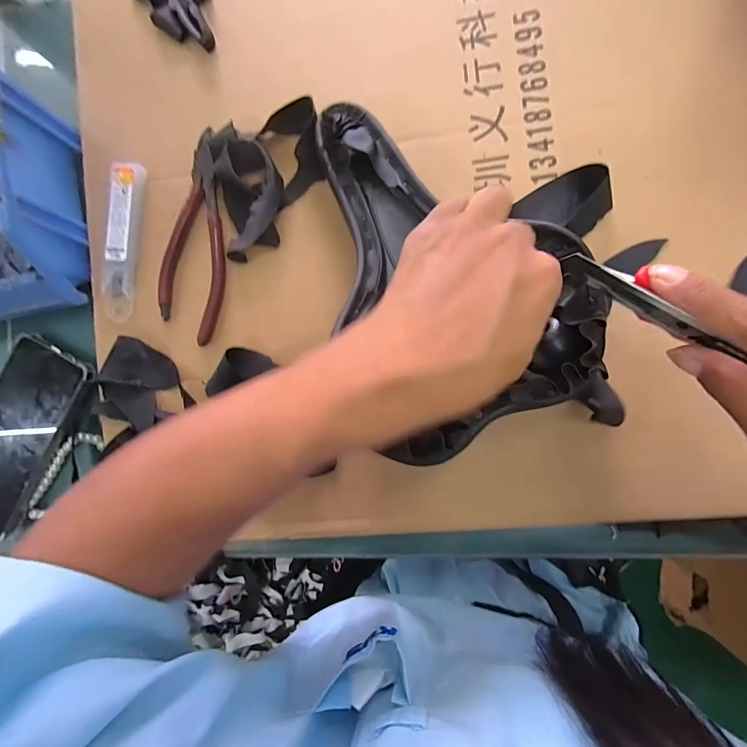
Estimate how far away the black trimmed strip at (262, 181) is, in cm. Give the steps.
Opposite edges: (222, 129), (244, 262)
Real size ≈ 10.4 cm
Apparent size = √((244 - 222)² + (262 - 129)²) = 135 px
Focal length ≈ 370 px
Distance from the camera = focal length × real size / apparent size = 370 × 10.4 / 135 = 28.5 cm
